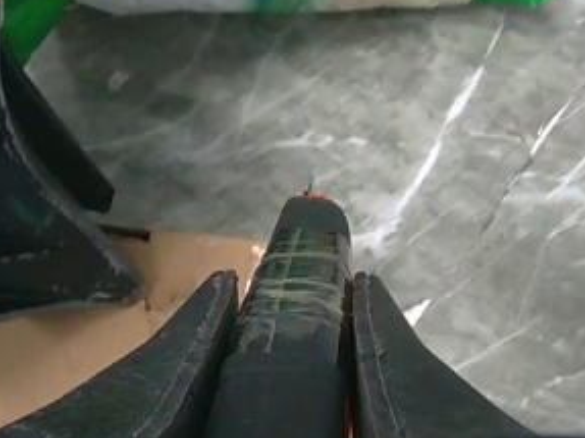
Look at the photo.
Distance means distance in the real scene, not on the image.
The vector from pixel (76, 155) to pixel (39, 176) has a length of 78 mm.
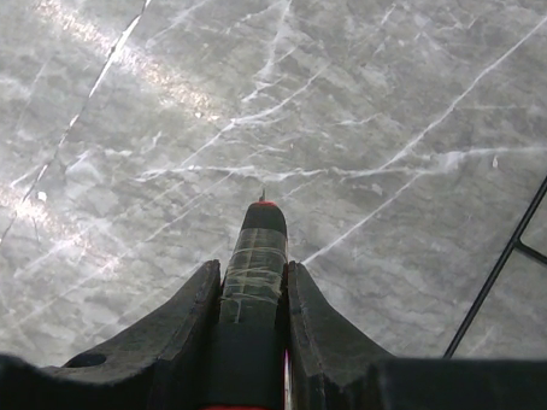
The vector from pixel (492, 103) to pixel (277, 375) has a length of 288 mm.
